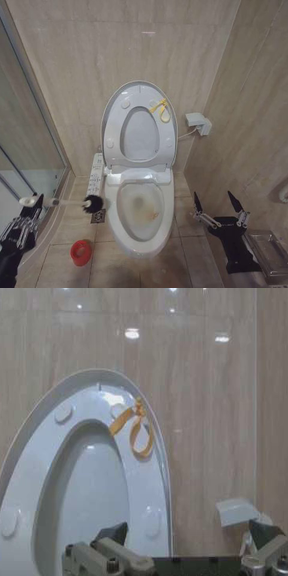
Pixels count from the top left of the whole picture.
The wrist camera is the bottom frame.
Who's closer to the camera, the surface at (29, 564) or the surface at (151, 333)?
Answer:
The surface at (29, 564)
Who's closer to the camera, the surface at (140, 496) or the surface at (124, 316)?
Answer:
The surface at (140, 496)
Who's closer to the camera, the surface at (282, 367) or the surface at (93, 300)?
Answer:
The surface at (282, 367)
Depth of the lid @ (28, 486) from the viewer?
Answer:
58.6 cm
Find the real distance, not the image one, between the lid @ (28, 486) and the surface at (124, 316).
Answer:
54.2 cm
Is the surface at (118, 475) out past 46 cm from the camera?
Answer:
Yes
